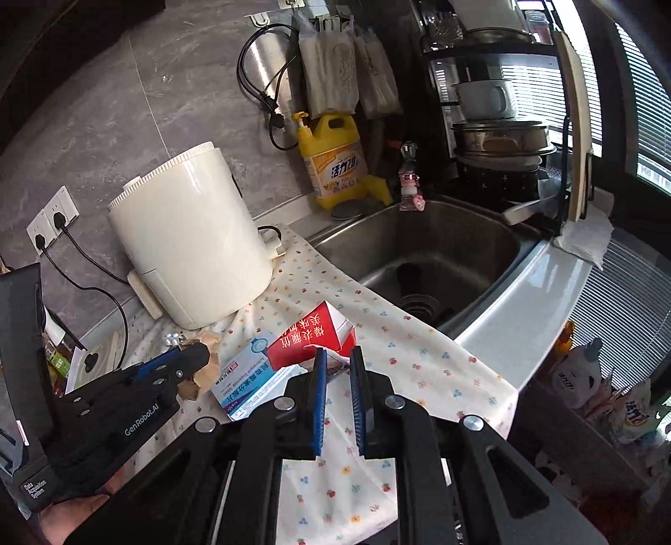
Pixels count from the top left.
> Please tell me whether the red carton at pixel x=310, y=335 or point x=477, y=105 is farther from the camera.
point x=477, y=105
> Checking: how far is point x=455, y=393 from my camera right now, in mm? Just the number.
202
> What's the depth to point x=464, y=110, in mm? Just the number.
404
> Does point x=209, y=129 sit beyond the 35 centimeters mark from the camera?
yes
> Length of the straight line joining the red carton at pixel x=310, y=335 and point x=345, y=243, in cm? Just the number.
39.8
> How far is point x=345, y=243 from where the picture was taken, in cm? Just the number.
53.3
